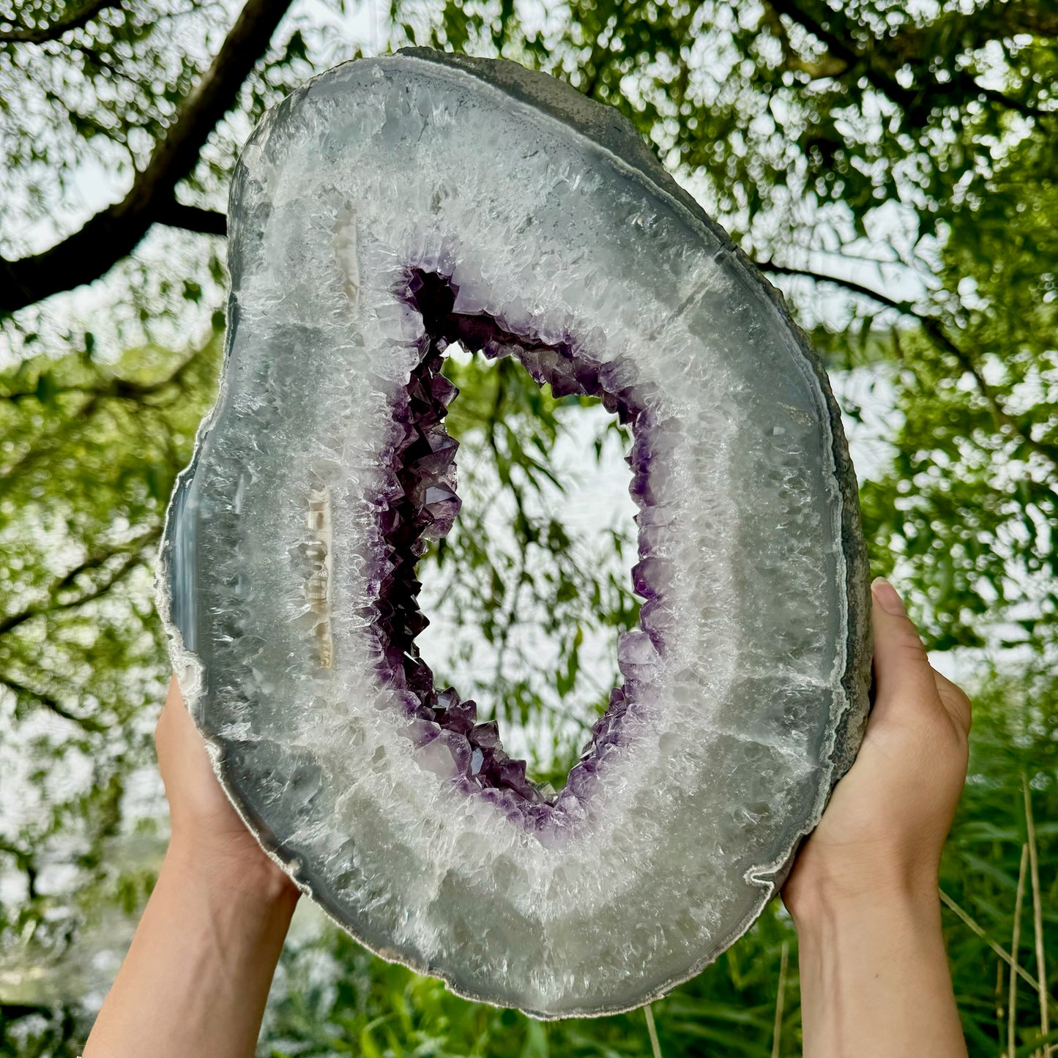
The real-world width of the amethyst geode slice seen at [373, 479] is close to 10 inches.
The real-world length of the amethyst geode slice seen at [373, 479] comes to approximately 15 inches.
